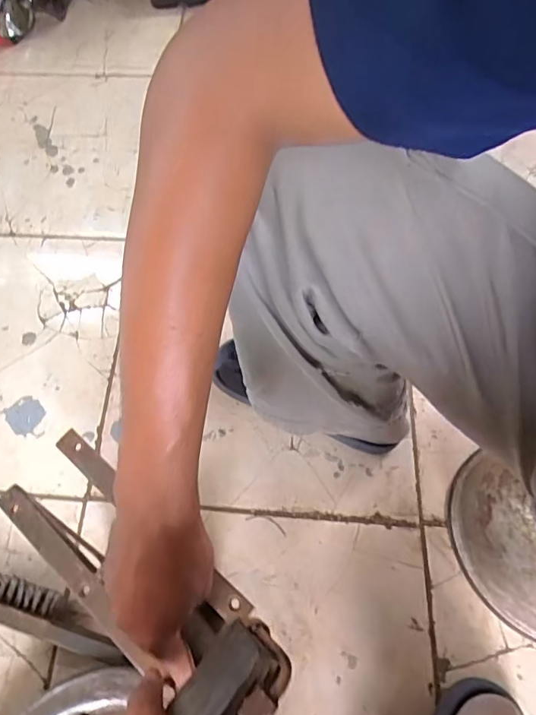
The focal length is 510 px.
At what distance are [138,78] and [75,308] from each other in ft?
1.64

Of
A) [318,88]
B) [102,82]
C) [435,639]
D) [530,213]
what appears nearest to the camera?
[318,88]

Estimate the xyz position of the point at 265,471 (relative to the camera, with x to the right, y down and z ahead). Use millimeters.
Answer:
(-6, 142, 649)

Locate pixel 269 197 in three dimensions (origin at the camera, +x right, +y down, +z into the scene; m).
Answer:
(0.000, -0.084, 0.264)

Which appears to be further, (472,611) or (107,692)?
(472,611)

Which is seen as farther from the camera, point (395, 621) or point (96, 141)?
point (96, 141)

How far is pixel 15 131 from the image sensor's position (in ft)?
2.78

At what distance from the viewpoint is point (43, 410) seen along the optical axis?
659 millimetres

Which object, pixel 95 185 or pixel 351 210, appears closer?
pixel 351 210

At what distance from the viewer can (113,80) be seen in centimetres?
92.8

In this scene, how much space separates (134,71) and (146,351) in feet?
2.90

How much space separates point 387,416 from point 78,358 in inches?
16.90

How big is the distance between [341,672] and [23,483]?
1.391ft

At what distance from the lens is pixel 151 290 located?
246 millimetres

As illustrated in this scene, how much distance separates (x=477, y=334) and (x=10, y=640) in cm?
57.2

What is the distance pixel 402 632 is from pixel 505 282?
42.7 centimetres

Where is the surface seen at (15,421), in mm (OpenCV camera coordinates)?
(-335, 84, 650)

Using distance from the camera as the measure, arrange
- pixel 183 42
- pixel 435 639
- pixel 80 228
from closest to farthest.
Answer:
pixel 183 42
pixel 435 639
pixel 80 228

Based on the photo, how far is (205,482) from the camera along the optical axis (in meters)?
0.64

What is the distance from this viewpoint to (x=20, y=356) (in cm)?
69.0

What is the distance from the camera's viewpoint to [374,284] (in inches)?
11.85

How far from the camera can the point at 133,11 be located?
1.07 m

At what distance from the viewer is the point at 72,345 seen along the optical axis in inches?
27.76
